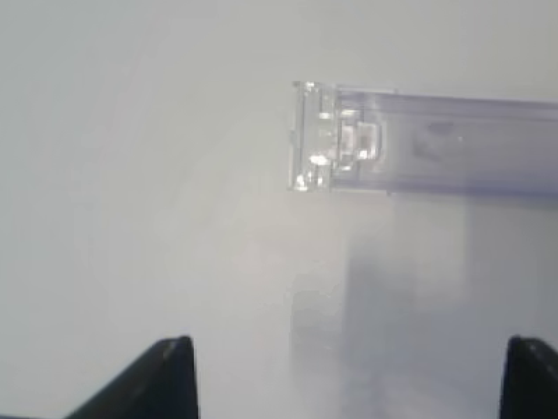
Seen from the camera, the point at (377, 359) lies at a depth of 24 centimetres.
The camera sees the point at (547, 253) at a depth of 23 centimetres.
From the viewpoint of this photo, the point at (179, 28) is 25 centimetres away.
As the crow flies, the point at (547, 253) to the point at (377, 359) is 7 centimetres.
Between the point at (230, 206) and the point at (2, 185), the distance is 9 centimetres.
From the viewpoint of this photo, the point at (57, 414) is 26 centimetres away.
